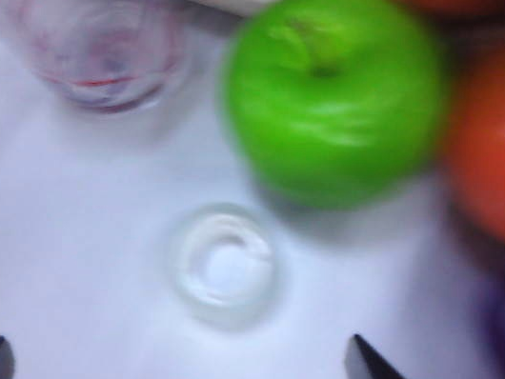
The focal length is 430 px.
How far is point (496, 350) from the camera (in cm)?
15.7
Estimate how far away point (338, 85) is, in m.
0.14
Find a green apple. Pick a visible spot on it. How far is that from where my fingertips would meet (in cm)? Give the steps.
Where the fingertips would meet: pixel (179, 342), depth ≈ 9.6 cm
Green apple: pixel (335, 74), depth ≈ 13.6 cm
Ahead = object depth − fingertip depth = 13.6 − 9.6 = 4.0 cm
Right of the fingertips ≈ 4.5 cm
Down from the fingertips ≈ -6.8 cm
Straight-line distance = √(ahead² + right² + down²) = √(4.0² + 4.5² + (-6.8)²) = 9.1 cm
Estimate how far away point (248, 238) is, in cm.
19.0
